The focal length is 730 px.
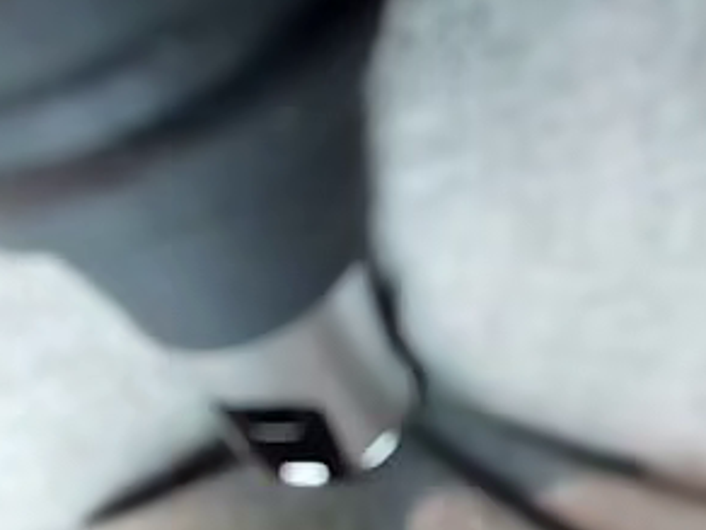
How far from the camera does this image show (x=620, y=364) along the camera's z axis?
2.96 inches

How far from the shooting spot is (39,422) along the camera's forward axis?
8.3 centimetres

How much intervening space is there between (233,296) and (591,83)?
3.9cm

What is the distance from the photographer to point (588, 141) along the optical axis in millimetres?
70

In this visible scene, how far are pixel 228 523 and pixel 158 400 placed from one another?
1.6 centimetres

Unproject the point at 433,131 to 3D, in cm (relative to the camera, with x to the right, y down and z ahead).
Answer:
(0.8, -1.3, 7.2)

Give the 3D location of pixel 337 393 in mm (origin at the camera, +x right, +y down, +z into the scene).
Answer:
(-2, 14, 79)

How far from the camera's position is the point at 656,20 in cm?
6.8

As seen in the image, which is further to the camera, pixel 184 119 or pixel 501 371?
pixel 501 371

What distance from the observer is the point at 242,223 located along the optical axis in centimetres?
6.1

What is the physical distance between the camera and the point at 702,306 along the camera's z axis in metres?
0.071

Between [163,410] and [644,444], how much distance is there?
0.053m

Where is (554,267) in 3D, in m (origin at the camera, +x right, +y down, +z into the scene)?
(0.020, 0.000, 0.073)

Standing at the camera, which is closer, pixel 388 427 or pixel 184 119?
pixel 184 119

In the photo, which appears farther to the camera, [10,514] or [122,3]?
[10,514]

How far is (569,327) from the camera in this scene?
7.5 cm

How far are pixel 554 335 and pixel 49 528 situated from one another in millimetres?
64

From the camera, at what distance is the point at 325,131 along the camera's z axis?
6.1 centimetres

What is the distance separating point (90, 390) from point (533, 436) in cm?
5.1

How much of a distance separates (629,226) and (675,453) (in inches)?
0.99

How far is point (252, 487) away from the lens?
87 mm
